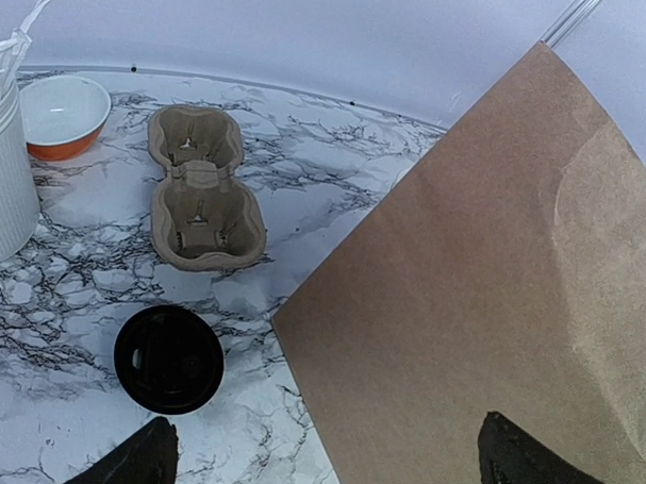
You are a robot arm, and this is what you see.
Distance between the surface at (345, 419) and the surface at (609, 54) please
approximately 83.3 centimetres

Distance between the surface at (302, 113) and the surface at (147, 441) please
approximately 54.6 centimetres

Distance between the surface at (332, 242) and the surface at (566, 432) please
approximately 33.6 centimetres

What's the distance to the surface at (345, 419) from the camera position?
approximately 26.1 centimetres

